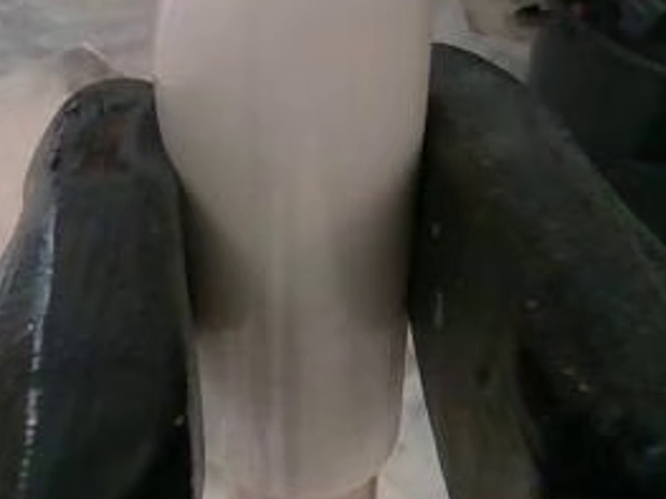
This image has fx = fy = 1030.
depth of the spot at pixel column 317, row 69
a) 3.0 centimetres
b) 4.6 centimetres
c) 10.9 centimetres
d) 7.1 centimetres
d)
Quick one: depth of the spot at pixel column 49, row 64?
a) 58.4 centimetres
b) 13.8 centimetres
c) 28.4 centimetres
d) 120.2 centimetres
d)
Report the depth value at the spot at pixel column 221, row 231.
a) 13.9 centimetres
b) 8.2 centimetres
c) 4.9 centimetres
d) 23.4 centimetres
b)
